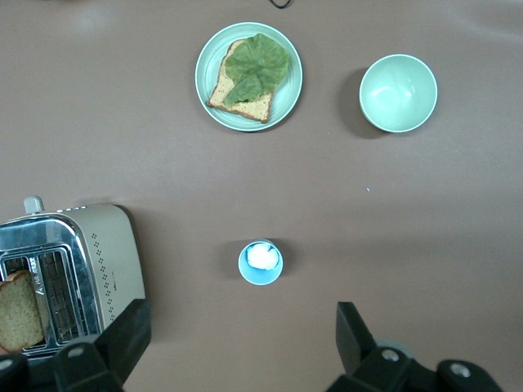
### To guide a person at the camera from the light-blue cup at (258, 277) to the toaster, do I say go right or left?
Left.

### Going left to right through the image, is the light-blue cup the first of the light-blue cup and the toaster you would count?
No.

